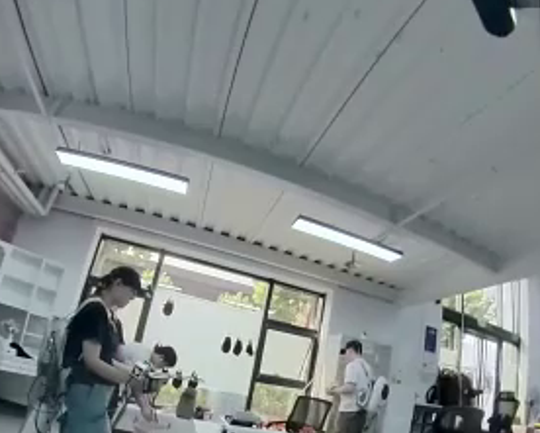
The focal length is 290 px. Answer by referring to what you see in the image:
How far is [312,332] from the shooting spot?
4.408 metres

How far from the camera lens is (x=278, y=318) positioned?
4.341 metres

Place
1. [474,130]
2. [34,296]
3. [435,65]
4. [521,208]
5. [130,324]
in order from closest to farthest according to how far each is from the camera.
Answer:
[435,65], [474,130], [521,208], [34,296], [130,324]

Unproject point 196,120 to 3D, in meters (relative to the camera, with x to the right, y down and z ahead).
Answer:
(-0.575, -0.779, 2.413)

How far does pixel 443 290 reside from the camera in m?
3.743

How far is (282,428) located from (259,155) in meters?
2.991

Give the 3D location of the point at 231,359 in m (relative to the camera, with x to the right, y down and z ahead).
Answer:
(-0.574, 2.027, 3.891)

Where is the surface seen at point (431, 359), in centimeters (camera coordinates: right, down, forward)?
(291.9, 239.0, 440.2)

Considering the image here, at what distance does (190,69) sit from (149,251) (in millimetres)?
2887

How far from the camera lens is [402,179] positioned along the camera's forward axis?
2.507 metres

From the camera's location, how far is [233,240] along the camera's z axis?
4.221 m

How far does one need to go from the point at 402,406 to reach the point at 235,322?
2.895 meters

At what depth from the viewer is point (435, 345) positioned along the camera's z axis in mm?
4520

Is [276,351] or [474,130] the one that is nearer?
[474,130]

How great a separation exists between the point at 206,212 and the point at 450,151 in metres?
2.734

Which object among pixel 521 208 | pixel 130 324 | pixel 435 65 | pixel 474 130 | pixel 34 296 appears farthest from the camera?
pixel 130 324

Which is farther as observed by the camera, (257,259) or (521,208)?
(257,259)

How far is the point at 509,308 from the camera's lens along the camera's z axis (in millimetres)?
4832

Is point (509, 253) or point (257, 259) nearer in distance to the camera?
point (509, 253)

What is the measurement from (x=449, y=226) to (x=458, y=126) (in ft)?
4.386

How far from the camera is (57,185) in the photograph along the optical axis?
11.832 feet

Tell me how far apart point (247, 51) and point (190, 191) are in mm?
1842

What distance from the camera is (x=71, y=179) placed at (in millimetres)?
3481
